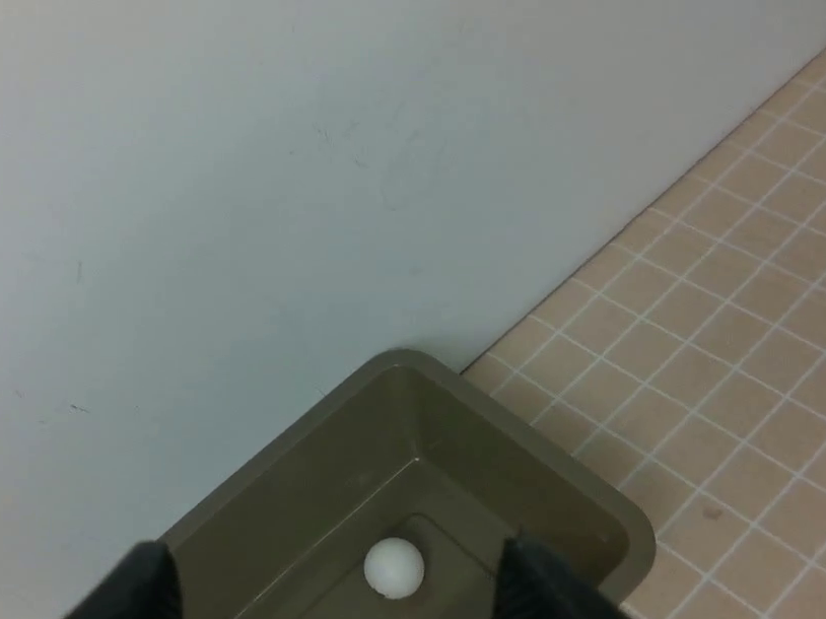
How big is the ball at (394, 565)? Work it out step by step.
True size ≈ 3.8 cm
Opposite edges: (394, 538), (394, 599)
Apparent size = 599 - 538 = 61 px
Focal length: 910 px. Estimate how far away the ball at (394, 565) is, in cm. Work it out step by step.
Distance = focal length * true size / apparent size = 910 * 3.8 / 61 = 56.7 cm
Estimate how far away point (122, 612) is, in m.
0.094
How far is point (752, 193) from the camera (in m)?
0.789
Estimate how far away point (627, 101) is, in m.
0.677
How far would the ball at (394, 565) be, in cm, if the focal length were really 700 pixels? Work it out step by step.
Distance = focal length * true size / apparent size = 700 * 3.8 / 61 = 43.6 cm
